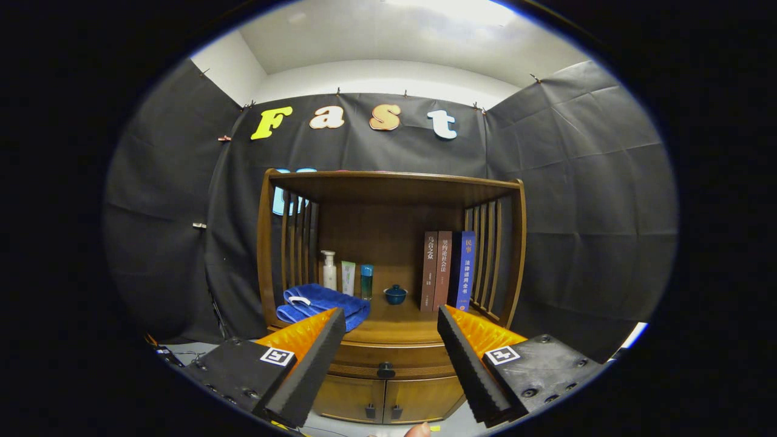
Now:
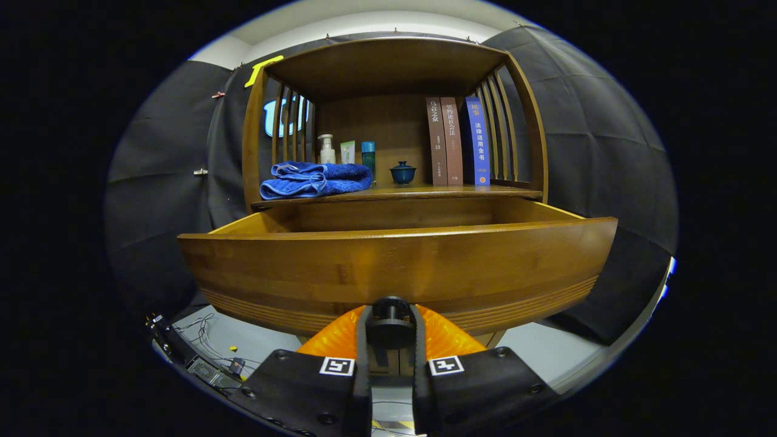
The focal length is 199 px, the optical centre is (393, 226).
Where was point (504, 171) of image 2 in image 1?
[482, 296]
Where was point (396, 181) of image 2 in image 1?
[389, 302]
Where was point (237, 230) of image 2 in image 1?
hidden
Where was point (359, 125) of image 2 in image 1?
[359, 237]
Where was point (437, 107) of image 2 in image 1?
[434, 243]
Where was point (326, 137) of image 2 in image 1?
[329, 254]
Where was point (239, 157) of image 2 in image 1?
[239, 221]
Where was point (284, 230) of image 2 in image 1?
hidden
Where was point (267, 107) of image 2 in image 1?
hidden
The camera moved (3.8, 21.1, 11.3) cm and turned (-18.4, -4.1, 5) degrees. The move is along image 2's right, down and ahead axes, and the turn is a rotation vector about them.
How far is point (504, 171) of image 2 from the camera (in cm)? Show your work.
In image 1: (482, 296)
Lens distortion: too large to triangulate
Depth by eye ≈ 41.0 cm
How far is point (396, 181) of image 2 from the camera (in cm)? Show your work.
In image 1: (389, 302)
Lens distortion: too large to triangulate
Depth by eye ≈ 52.5 cm
